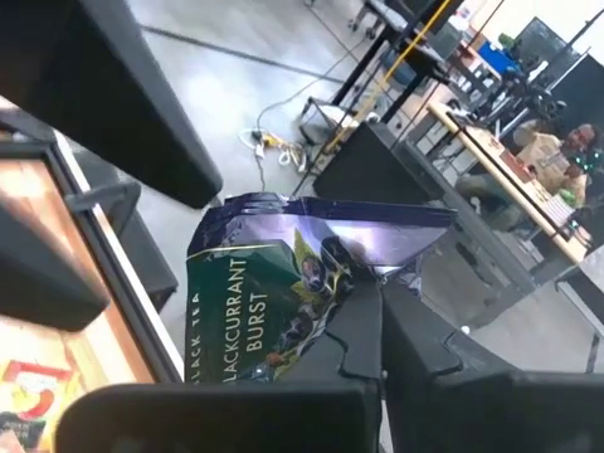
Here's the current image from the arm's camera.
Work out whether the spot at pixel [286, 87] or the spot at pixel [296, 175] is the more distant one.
the spot at pixel [286, 87]
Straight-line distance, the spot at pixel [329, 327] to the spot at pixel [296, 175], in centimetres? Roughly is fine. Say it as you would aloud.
two hundred fifty-six centimetres
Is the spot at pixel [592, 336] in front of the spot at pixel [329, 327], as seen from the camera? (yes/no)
no
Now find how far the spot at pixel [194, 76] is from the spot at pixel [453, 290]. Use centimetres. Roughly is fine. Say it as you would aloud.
two hundred twenty-four centimetres
